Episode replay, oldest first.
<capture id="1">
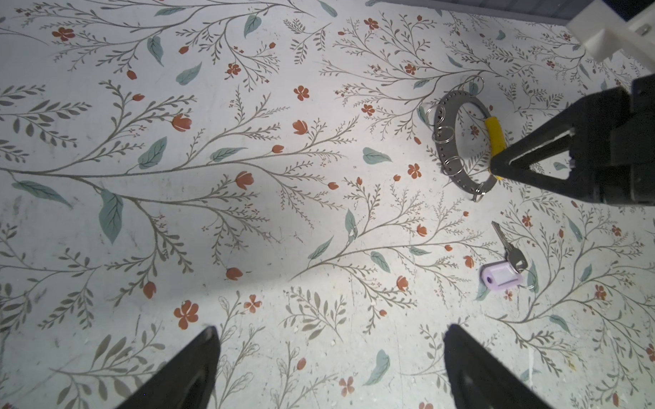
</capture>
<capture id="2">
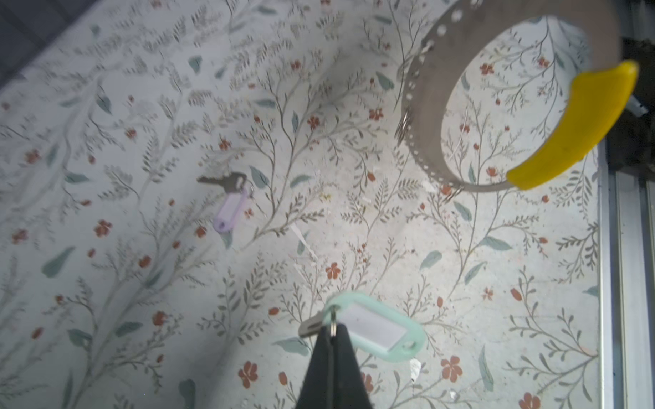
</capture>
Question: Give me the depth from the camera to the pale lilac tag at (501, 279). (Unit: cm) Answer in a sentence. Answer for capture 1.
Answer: Relative to the camera, the pale lilac tag at (501, 279) sits at a depth of 23.7 cm.

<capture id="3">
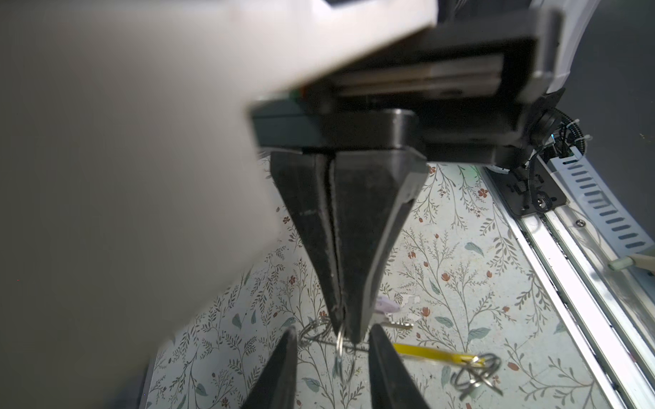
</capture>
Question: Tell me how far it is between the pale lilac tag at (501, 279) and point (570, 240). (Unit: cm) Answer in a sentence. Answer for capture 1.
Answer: From the pale lilac tag at (501, 279) to point (570, 240) it is 11.9 cm.

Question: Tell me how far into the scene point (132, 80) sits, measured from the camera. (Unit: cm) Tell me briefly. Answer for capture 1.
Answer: Point (132, 80) is at a depth of 21.9 cm.

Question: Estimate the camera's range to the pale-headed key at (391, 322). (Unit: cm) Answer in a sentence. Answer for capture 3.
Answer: From the lens, the pale-headed key at (391, 322) is about 36.3 cm away.

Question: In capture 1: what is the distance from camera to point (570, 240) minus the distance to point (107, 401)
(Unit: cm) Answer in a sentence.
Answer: Behind point (107, 401), at a greater camera distance, sits point (570, 240), by 11.9 cm.

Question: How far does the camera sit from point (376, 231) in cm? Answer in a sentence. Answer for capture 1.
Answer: As far as I can tell, point (376, 231) is 22.6 cm from the camera.

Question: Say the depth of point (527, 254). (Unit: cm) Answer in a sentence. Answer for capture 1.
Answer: Seen from the camera, point (527, 254) lies at a depth of 25.6 cm.

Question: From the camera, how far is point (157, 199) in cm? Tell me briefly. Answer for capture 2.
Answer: The scene depth at point (157, 199) is 25.7 cm.

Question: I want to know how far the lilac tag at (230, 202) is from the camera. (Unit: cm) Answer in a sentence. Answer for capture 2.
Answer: The lilac tag at (230, 202) appears at a camera distance of 25.3 cm.

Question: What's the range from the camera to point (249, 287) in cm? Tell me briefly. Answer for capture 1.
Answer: The range from the camera to point (249, 287) is 19.0 cm.

